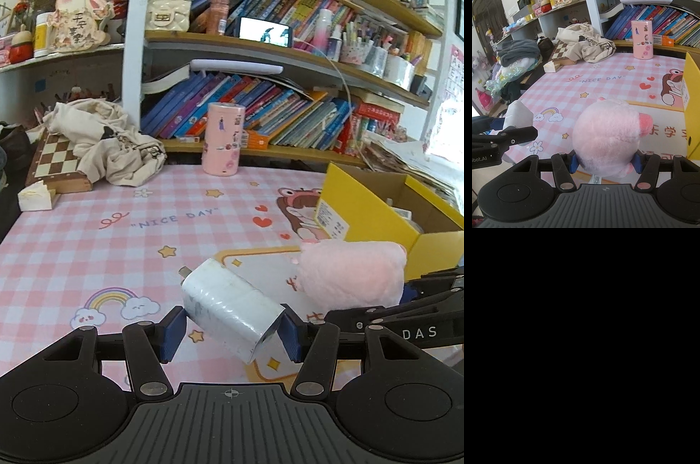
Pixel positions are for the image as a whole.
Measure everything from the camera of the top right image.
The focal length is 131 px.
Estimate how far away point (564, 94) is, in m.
0.402
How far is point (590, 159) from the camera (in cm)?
10.1
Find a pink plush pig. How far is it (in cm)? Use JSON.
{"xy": [607, 138], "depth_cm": 9.7}
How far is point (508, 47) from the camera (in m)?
0.450
